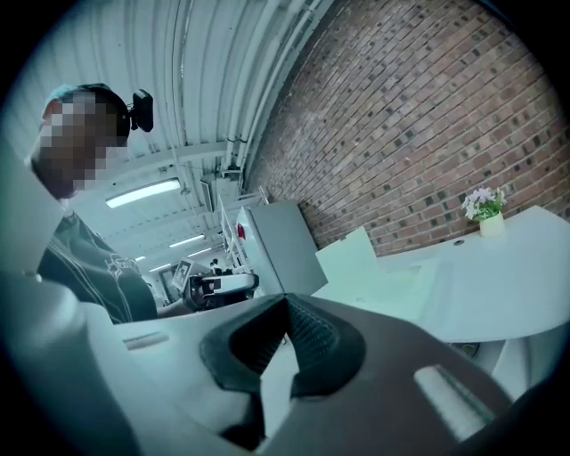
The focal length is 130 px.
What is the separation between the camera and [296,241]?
1.206 m

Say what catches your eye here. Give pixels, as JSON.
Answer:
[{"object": "folder", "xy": [373, 264]}]

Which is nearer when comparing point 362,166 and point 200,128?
point 362,166

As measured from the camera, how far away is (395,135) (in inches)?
20.69

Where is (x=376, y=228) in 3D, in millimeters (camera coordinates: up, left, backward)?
(-12, -628, -805)

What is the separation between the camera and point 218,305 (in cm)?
21.4

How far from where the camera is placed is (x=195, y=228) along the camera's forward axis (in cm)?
378.4

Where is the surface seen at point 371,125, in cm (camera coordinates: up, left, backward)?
(61.5, -53.3, -60.8)

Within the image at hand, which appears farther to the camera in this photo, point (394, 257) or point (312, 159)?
point (312, 159)

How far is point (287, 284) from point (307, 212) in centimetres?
72.7

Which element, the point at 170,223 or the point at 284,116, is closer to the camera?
the point at 284,116

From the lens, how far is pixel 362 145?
2.338ft

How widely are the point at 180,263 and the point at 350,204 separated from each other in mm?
1023

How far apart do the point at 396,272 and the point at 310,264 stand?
75.2 cm

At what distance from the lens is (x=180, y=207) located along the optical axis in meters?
2.725

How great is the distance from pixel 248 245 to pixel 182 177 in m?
1.841

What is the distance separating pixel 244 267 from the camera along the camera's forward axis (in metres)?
1.496

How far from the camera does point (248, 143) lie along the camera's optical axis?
1582 millimetres
